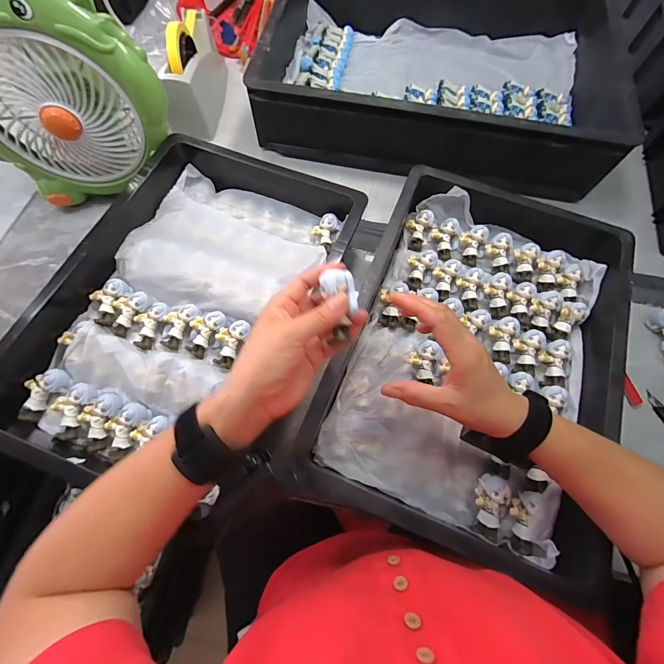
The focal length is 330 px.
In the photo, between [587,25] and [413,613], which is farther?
[587,25]

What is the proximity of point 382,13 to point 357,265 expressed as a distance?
0.548 meters

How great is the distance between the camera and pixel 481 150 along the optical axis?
51.9cm

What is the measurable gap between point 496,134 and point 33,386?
27.69 inches

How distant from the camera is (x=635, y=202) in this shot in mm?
544

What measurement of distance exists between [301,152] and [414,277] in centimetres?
32.6

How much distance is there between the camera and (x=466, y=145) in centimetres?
51.9

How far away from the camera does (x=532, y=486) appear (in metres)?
0.367

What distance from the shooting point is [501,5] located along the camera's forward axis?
2.061 feet

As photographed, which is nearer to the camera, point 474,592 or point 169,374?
point 474,592

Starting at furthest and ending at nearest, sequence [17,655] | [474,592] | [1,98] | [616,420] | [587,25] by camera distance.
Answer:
[587,25] → [1,98] → [616,420] → [474,592] → [17,655]

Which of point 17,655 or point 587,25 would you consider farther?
point 587,25

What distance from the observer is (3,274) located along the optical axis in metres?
0.490

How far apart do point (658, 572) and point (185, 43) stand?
2.877 feet

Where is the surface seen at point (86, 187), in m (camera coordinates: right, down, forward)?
(-0.382, -0.225, 0.507)

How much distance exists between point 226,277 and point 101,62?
27.3 cm

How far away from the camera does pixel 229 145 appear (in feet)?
1.977

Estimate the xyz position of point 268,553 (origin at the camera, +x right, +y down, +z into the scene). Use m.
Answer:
(-0.094, 0.328, 0.483)

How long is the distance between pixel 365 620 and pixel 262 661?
74 mm

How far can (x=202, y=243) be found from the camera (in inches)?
18.11

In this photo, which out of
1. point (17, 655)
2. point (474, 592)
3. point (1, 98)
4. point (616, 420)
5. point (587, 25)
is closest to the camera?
point (17, 655)

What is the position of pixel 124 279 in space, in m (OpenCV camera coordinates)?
(-0.279, -0.070, 0.438)

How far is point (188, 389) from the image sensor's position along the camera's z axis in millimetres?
380
